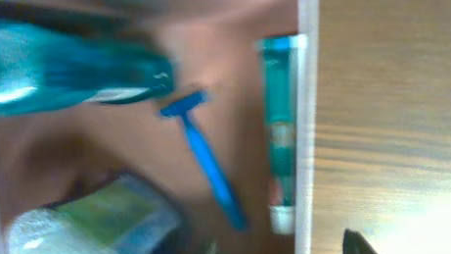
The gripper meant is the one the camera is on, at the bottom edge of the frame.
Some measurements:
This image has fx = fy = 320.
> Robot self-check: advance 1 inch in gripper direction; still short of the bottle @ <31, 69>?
Yes
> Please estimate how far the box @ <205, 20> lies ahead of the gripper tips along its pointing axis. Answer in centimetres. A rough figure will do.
The box @ <205, 20>: 19 centimetres.
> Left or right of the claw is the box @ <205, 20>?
Left, that's it.
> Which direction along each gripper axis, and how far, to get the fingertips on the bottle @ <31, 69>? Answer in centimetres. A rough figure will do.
Shift 9 centimetres left, 4 centimetres up and 5 centimetres forward.
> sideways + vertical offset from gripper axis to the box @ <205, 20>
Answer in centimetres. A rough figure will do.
To line the gripper up with the box @ <205, 20> in its own frame, it should move 5 centimetres left and 5 centimetres up.
